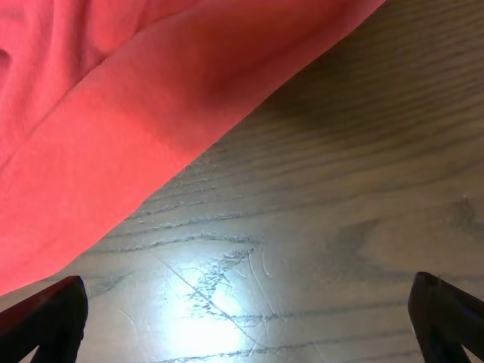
TCP centering move for the red cloth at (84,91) (centimetres; positive means right and up): [-9.2, +4.0]
the red cloth offset from the gripper tips along pointing direction (centimetres): 11.8
